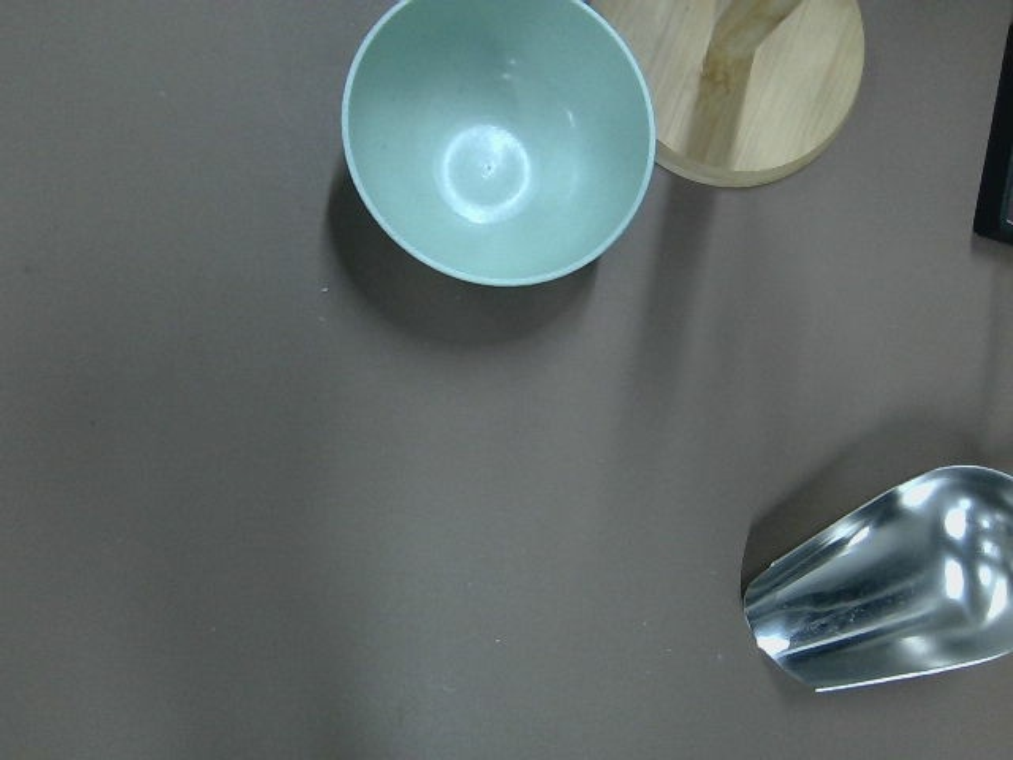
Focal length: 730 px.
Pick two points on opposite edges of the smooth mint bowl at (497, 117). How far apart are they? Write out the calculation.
Physical size ≈ 13.5 cm
Edges: (344, 142), (654, 142)
Size in the image = 654 − 344 = 310 px
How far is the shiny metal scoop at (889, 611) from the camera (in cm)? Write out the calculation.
Physical size ≈ 9.1 cm
Edges: (871, 501), (901, 678)
Size in the image = √((901 − 871)² + (678 − 501)²) = 180 px
Distance = focal length × physical size ÷ size in the image = 730 × 9.1 ÷ 180 = 36.9 cm
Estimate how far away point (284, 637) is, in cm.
34.2
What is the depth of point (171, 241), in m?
0.34
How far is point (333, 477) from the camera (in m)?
0.35
